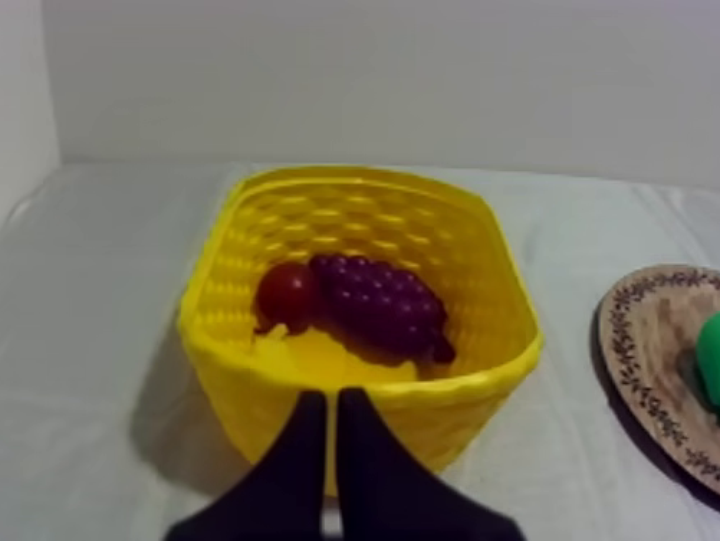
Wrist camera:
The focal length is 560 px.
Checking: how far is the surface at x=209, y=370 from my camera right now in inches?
10.7 inches
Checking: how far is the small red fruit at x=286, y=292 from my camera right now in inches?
15.9 inches
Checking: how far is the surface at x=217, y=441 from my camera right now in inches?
13.3 inches
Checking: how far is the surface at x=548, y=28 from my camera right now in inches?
24.9 inches
